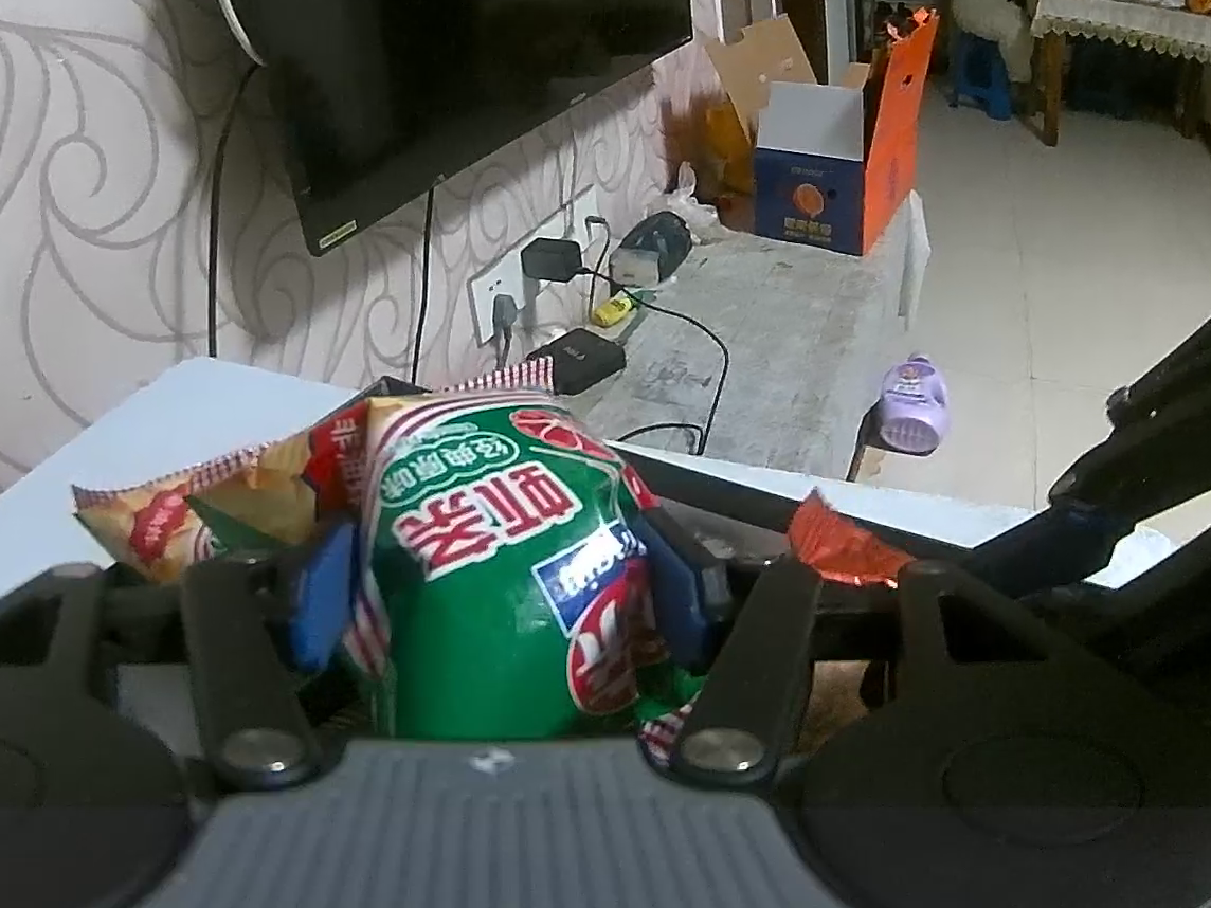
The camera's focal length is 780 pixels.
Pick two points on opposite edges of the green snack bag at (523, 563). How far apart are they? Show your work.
Real span: about 4.5 cm
Opposite edges: (363, 577), (643, 554)
Apparent span = sqrt((643 - 363)^2 + (577 - 554)^2) = 281 px
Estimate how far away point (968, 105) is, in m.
3.550
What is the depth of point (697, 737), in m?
0.061
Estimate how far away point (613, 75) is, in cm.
98.7
